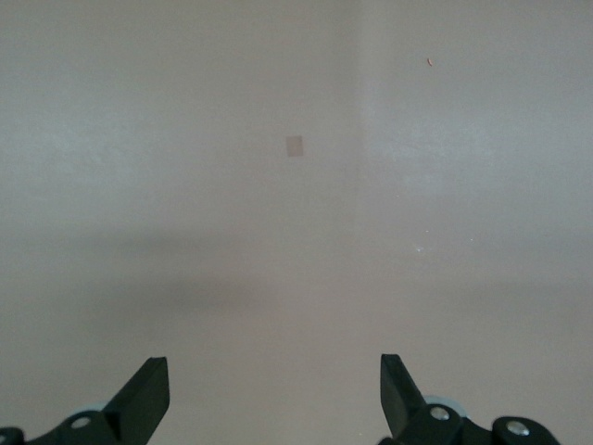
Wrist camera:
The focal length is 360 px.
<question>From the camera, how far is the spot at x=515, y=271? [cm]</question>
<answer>55.6 centimeters</answer>
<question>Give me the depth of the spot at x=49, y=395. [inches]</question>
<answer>22.7 inches</answer>
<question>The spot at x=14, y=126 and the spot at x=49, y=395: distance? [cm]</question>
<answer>42.5 centimeters</answer>
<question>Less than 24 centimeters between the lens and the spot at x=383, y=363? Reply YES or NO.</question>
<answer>YES</answer>
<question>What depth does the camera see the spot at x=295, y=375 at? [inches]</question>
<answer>22.7 inches</answer>
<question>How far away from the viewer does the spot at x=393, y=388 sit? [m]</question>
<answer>0.127 meters</answer>
